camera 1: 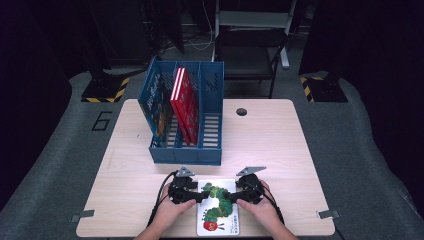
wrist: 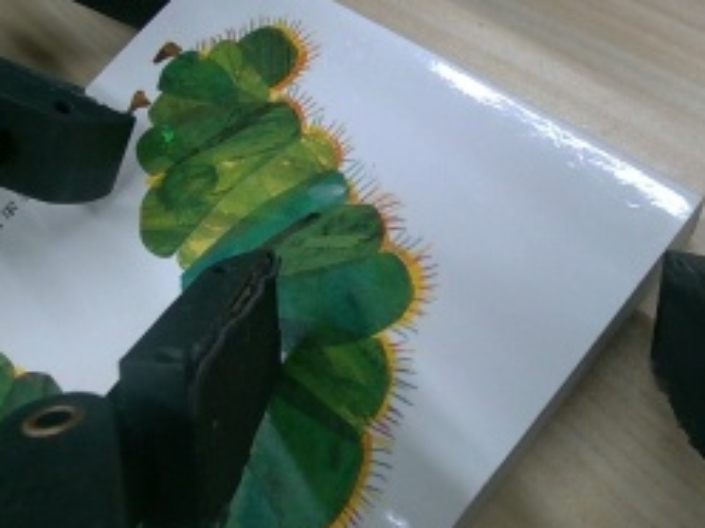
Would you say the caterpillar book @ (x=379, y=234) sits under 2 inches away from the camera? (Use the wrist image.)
No.
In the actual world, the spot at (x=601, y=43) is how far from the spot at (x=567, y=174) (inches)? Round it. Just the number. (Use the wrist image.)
2
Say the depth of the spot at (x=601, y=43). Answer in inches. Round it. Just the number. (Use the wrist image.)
5
